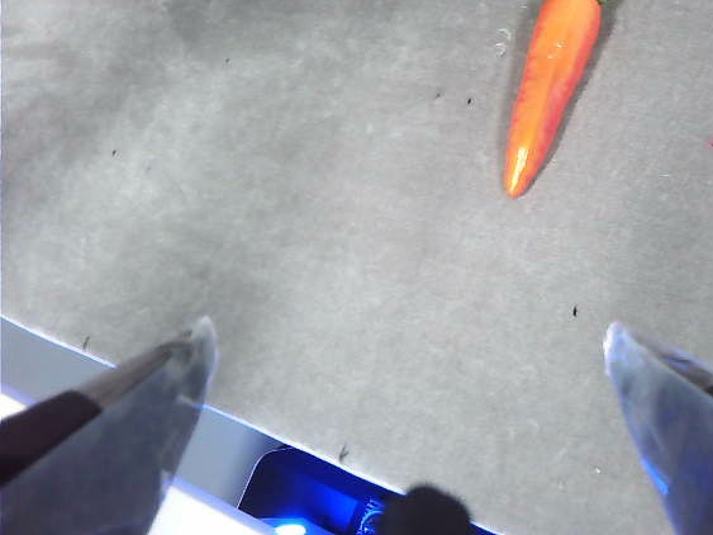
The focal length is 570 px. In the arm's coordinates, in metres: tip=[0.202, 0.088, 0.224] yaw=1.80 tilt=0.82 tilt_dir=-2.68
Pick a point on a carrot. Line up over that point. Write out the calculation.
Carrot: at (551, 71)
Spot straight below the gripper: (501, 426)
Gap right in the image ~ 0.046 m
Gap up in the image ~ 0.209 m
Image right, in the arm's axes = (cos(yaw), sin(yaw)) = (cos(1.80), sin(1.80)) = (-0.227, 0.974)
Image up, in the arm's axes = (-sin(yaw), cos(yaw)) = (-0.974, -0.227)
Move = gap right * image right + gap up * image up = 0.046 * (-0.227, 0.974) + 0.209 * (-0.974, -0.227) = (-0.214, -0.003) m
Target = tip + move = (0.202, 0.088) + (-0.214, -0.003) = (-0.012, 0.085) m
Length of the move = sqrt((-0.214)**2 + (-0.003)**2) = 0.214 m
Lined up already (within 0.02 m)? 0.214 >= 0.02, so no
